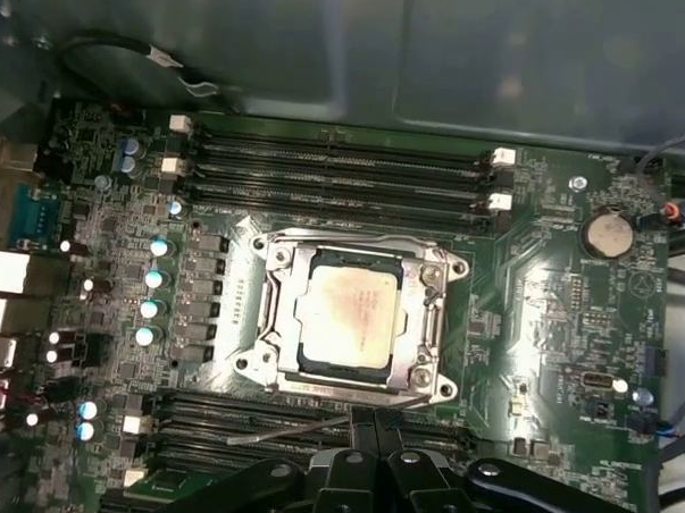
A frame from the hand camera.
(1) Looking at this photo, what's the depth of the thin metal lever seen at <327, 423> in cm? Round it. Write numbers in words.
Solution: Twenty-one centimetres.
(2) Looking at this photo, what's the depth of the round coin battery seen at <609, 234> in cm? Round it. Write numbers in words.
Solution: Twenty-one centimetres.
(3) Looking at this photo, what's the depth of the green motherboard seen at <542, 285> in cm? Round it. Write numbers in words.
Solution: Twenty-one centimetres.
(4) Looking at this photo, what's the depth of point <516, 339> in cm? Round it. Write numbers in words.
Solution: Twenty-one centimetres.
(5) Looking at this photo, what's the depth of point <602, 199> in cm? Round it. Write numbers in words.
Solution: Twenty-one centimetres.
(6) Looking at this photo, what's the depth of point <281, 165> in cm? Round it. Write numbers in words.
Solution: Twenty-two centimetres.
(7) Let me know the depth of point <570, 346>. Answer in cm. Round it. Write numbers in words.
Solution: Twenty-one centimetres.
